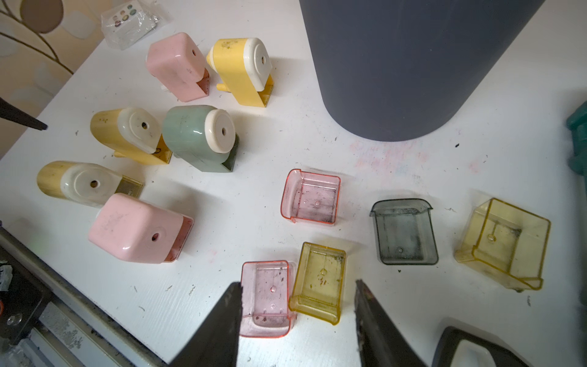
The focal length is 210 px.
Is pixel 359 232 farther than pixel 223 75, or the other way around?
pixel 223 75

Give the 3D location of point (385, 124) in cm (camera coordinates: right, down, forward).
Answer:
(9.7, -5.8, 23.1)

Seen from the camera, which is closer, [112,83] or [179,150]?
[179,150]

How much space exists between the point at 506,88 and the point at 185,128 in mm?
392

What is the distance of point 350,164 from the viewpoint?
264mm

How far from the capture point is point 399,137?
25.1 centimetres

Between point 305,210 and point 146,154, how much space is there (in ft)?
0.80

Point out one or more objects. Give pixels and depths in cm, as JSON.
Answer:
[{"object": "translucent pink tray", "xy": [265, 295], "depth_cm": 23.0}, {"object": "small translucent yellow plastic tray", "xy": [319, 279], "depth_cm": 22.1}]

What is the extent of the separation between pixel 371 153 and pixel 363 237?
0.10 m

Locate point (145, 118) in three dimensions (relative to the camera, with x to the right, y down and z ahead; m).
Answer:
(-0.207, -0.077, 0.277)

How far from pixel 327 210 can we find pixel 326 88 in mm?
133

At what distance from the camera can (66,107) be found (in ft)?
1.50

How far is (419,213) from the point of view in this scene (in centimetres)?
21.6

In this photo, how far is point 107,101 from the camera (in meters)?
0.43

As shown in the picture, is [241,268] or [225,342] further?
[241,268]

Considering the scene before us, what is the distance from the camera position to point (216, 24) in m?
0.45

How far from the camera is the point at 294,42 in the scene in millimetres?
370

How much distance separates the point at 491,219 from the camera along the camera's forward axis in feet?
0.67
